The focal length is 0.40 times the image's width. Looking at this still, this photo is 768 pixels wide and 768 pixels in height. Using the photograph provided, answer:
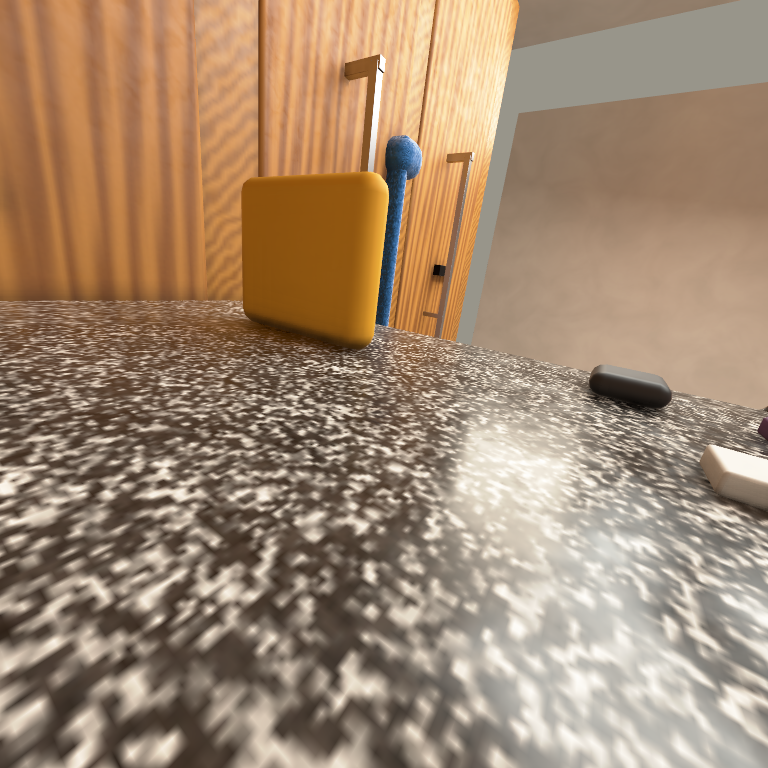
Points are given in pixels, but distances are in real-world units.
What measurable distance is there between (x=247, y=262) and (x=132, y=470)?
0.434 meters

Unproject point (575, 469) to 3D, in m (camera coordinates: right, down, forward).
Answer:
(0.128, 0.057, 0.224)

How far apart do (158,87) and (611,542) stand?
35.78 inches

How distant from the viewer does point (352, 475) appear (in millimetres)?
187

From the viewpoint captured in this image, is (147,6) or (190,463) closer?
(190,463)

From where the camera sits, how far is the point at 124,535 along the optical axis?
13.1 cm

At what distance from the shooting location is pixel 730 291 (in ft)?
9.238

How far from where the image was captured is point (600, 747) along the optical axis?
8.7 cm

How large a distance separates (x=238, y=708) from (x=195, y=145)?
2.891 ft

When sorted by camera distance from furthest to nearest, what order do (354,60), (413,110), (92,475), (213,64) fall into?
(413,110), (354,60), (213,64), (92,475)

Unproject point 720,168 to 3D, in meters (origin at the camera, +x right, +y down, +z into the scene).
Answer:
(2.717, -1.740, 2.706)

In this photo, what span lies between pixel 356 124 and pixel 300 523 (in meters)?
1.200

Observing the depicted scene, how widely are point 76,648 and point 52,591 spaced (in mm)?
26

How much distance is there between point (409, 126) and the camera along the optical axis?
4.039ft

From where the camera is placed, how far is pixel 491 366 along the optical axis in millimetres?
476

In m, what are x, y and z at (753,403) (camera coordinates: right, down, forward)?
(3.171, 0.167, 2.876)

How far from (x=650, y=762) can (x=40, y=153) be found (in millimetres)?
849

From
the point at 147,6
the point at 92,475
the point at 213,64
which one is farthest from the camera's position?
the point at 213,64

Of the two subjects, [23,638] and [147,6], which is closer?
[23,638]

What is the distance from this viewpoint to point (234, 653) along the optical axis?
3.82 inches

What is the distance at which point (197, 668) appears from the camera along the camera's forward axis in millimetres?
92

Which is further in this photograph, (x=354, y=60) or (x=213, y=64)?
(x=354, y=60)

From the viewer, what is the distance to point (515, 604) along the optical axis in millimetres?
123
